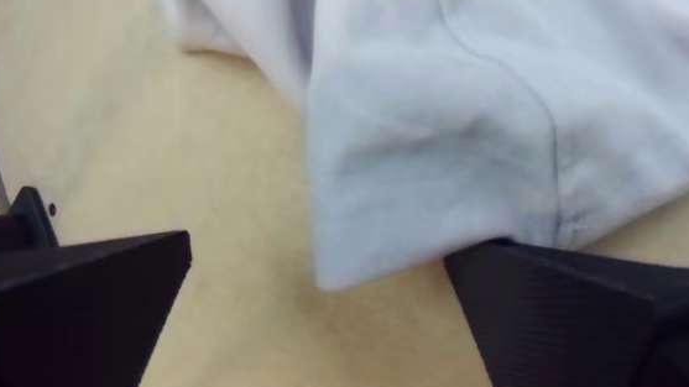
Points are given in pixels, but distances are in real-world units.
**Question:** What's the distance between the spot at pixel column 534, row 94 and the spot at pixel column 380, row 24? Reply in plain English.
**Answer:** Roughly 3.8 centimetres in a straight line.

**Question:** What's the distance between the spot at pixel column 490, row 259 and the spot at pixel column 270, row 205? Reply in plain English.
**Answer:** Roughly 7.7 centimetres in a straight line.

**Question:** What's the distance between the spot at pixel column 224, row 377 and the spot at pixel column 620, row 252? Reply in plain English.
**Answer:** Roughly 14.5 centimetres in a straight line.

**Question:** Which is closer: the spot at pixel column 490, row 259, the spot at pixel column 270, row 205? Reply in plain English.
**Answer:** The spot at pixel column 490, row 259 is nearer.

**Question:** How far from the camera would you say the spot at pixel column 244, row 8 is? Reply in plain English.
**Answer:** Roughly 10.2 centimetres.

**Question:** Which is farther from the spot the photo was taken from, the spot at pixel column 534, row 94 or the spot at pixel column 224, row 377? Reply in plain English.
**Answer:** My answer is the spot at pixel column 224, row 377.

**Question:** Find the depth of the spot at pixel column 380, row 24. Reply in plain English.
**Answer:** Maybe 9.1 centimetres.

